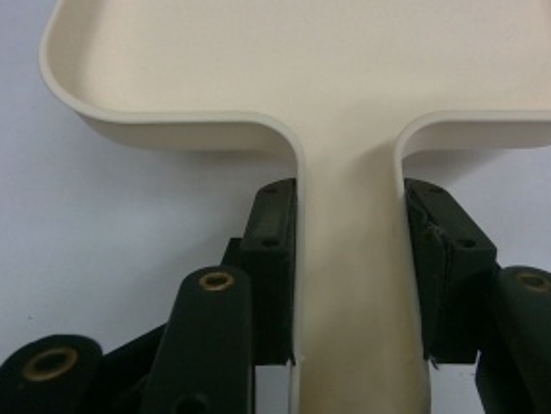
[request] is the surface at x=364, y=302 nearer to camera compared to the cream dustpan at x=345, y=47
Options: Yes | No
[reply] Yes
[request] Please determine whether the surface at x=188, y=264 is closer to the camera than the surface at x=343, y=59.
Options: Yes | No
[reply] No
[request] i need the depth for the surface at x=455, y=262
Options: 2 cm | 5 cm | 7 cm | 3 cm
[reply] 7 cm
[request] More than 2 cm between the camera and the surface at x=507, y=339?
Options: Yes | No
[reply] Yes
